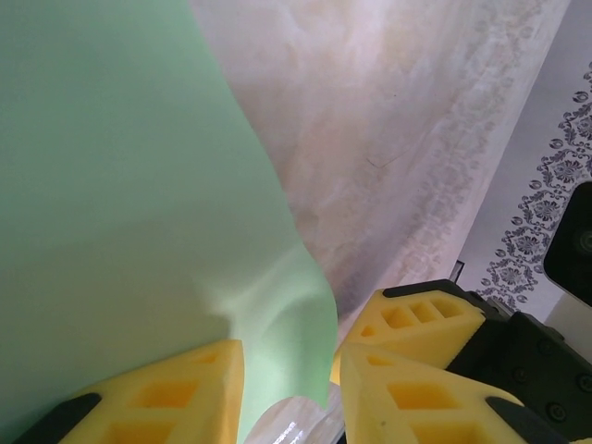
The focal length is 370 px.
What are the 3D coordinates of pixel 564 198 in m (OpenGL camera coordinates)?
(0.377, 0.037, -0.494)

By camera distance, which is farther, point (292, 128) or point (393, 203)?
point (393, 203)

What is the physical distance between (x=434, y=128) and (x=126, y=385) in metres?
0.163

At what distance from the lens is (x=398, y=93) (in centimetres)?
12.4

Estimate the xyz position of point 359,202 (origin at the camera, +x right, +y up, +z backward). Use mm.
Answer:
(26, 9, -137)

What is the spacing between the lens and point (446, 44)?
0.141 meters

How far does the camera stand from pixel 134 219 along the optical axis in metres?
0.061

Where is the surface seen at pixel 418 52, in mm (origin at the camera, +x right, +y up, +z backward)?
(44, 59, -123)

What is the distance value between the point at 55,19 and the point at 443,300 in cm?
13.0

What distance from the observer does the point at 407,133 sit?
146 mm

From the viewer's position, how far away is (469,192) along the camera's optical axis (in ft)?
1.129

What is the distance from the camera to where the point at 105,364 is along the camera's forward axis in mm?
67

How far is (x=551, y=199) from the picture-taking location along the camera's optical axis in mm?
503

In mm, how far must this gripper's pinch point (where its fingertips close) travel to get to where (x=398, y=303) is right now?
50

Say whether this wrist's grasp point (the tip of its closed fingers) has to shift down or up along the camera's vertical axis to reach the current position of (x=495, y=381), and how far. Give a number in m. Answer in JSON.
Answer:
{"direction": "down", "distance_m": 0.023}

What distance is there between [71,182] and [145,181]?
11 mm

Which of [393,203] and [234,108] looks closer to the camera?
[234,108]

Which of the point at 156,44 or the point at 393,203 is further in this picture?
the point at 393,203

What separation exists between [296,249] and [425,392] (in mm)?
50

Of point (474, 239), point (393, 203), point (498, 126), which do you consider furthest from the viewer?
point (474, 239)

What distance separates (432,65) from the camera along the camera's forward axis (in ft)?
0.453

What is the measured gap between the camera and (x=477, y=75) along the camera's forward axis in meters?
0.194

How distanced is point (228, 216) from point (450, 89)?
140 mm

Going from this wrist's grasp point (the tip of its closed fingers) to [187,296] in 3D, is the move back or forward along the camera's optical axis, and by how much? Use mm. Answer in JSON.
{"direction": "back", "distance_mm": 17}

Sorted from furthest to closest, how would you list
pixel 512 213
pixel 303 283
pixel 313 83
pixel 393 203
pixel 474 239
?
pixel 474 239 > pixel 512 213 > pixel 393 203 > pixel 303 283 > pixel 313 83

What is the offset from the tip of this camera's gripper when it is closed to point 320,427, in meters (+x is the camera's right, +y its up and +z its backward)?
(0.021, -0.109, -0.162)

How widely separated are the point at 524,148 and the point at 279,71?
21.19 inches
